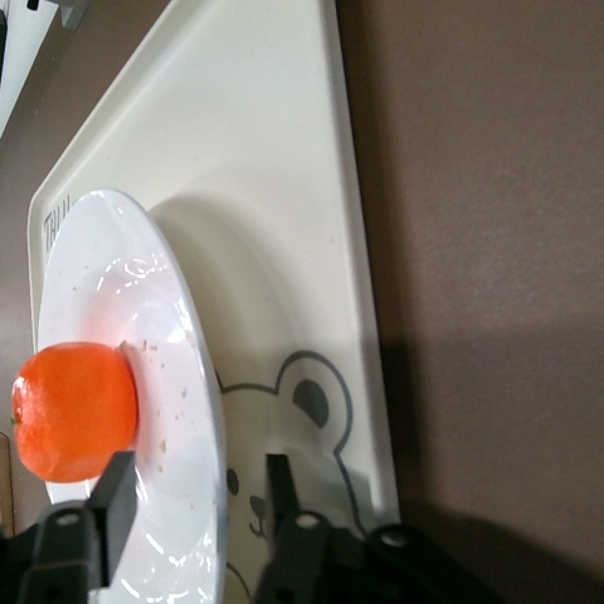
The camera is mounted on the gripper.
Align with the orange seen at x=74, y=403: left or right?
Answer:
From what I can see, left.
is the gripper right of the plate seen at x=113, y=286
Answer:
Yes
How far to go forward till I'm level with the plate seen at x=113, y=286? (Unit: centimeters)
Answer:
About 10.9 centimeters along the axis.
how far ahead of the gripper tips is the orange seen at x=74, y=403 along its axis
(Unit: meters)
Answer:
About 0.076 meters along the axis.
